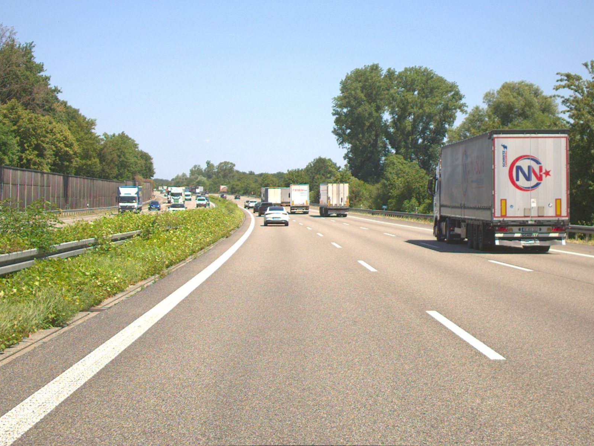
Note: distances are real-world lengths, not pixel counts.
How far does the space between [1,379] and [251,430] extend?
3481 mm

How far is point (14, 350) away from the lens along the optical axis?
13.2 metres

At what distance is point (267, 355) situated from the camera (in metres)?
13.3

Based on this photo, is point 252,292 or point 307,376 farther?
point 252,292

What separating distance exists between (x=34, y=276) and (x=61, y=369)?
8.14m

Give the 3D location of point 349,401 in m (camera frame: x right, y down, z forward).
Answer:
(0.42, 1.42, 10.13)

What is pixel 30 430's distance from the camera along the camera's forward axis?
8.78 m

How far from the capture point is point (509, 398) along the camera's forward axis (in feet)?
33.6

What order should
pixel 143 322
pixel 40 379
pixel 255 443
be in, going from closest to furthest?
1. pixel 255 443
2. pixel 40 379
3. pixel 143 322

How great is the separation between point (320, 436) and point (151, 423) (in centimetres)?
136

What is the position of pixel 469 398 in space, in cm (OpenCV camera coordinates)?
(140, 141, 1029)

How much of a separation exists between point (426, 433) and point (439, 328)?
7.59 metres

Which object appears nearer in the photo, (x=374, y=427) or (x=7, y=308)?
(x=374, y=427)

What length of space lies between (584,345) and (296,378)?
4255 millimetres

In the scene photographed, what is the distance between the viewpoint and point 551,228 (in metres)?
41.0

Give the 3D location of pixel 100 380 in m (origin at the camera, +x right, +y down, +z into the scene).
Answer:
(-1.75, 1.39, 11.36)

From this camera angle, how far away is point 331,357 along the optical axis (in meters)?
13.2

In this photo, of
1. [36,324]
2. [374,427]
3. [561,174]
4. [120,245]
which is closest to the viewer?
[374,427]

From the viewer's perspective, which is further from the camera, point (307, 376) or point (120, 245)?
point (120, 245)

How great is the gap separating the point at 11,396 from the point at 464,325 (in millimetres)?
7598

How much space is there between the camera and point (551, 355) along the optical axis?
13308 millimetres

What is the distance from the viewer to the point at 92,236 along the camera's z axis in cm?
2629

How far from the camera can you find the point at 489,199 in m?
45.0
